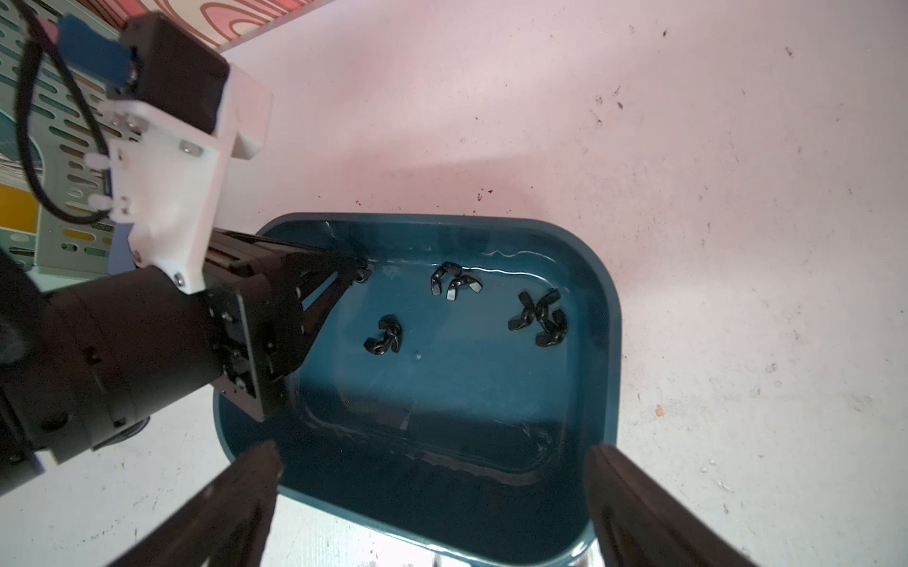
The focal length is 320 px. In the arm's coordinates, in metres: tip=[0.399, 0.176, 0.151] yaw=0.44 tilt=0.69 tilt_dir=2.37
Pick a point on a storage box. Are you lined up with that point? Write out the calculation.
Storage box: pixel (611, 343)
Going straight down, the gripper lands at: (496, 394)
Error right in the image ≈ 0.066 m
Error up in the image ≈ 0.034 m
Image right, in the arm's axes = (cos(yaw), sin(yaw)) = (cos(0.44), sin(0.44)) = (0.905, 0.426)
Image up, in the arm's axes = (-sin(yaw), cos(yaw)) = (-0.426, 0.905)
Move = error right × image right + error up × image up = 0.066 × (0.905, 0.426) + 0.034 × (-0.426, 0.905) = (0.045, 0.059) m
New position = tip + move = (0.399, 0.176) + (0.045, 0.059) = (0.444, 0.235) m
Length of the move = √(0.045² + 0.059²) = 0.074 m
Lined up (within 0.02 m)? 0.074 ≥ 0.02, so no
